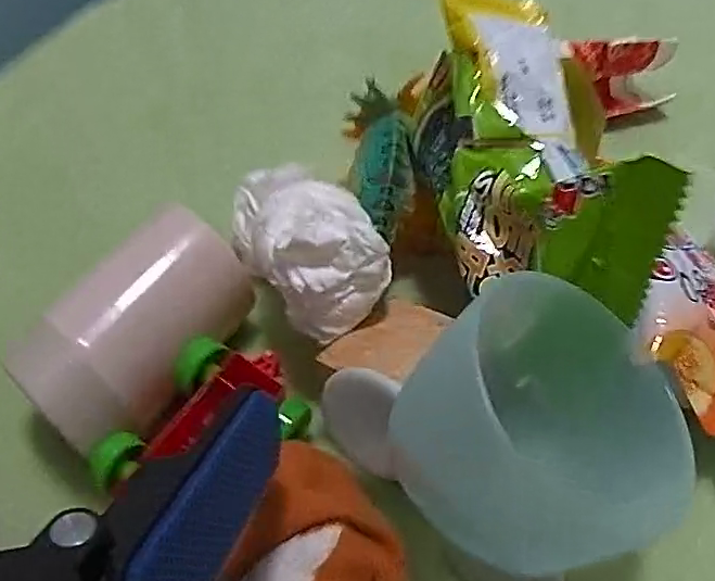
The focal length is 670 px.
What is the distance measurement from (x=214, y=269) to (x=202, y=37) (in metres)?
0.238

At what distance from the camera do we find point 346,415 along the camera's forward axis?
0.170 metres

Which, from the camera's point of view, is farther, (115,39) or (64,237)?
(115,39)

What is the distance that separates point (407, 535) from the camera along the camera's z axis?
0.173m

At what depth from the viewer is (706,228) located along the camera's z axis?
23.4 centimetres

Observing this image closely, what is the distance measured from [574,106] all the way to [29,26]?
1.279m

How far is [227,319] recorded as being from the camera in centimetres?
20.8

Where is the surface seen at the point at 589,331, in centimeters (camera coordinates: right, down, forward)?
(5.2, 1.0, 14.5)

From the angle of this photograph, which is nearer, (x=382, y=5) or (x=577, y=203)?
(x=577, y=203)

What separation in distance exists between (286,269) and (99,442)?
0.076 m

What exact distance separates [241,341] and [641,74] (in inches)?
9.62

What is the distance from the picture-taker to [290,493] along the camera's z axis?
13.9cm

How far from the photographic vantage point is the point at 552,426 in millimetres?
148

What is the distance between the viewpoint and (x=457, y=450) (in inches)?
4.91

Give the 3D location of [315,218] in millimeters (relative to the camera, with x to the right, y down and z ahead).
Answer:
(-13, -20, 194)

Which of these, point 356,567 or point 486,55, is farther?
point 486,55

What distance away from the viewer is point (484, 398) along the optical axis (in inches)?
4.64

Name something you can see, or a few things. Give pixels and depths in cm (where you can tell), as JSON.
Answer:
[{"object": "green snack wrapper", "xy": [528, 215], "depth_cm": 15.6}, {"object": "crumpled tissue", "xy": [311, 248], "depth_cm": 18.6}, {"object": "red toy car", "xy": [203, 411]}, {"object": "pale blue cup", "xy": [545, 432]}, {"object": "orange plush toy", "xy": [311, 573], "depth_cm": 12.7}]
